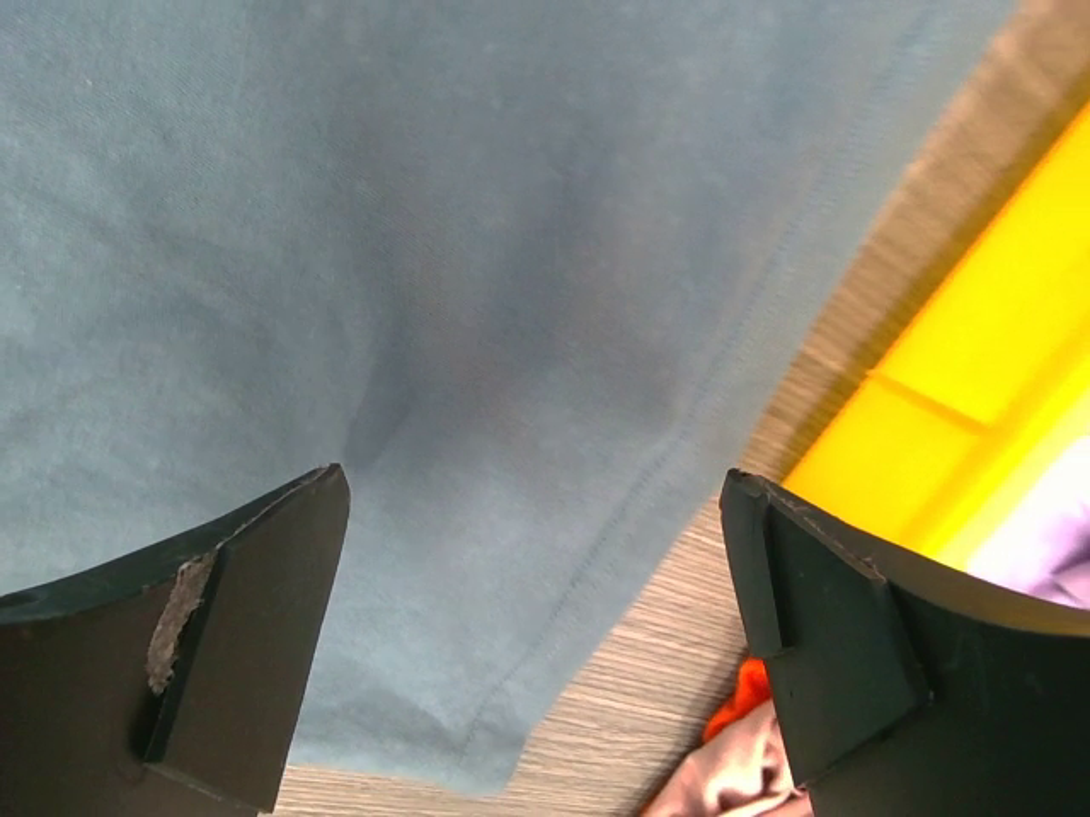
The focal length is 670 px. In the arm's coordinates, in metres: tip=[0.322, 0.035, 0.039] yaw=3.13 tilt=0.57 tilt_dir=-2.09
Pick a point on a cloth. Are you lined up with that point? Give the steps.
Cloth: at (501, 256)
Going straight down, the gripper lands at: (505, 439)
Error right in the image ~ -0.001 m
Error up in the image ~ 0.047 m
Image right, in the arm's axes = (cos(yaw), sin(yaw)) = (cos(3.13), sin(3.13)) = (-1.000, 0.012)
Image up, in the arm's axes = (-sin(yaw), cos(yaw)) = (-0.012, -1.000)
Move = error right * image right + error up * image up = -0.001 * (-1.000, 0.012) + 0.047 * (-0.012, -1.000) = (0.000, -0.047) m
Goal = tip + move = (0.322, 0.035) + (0.000, -0.047) = (0.322, -0.012) m
Distance to move = sqrt(0.000**2 + (-0.047)**2) = 0.047 m
Lined up (within 0.02 m)? 0.047 >= 0.02, so no
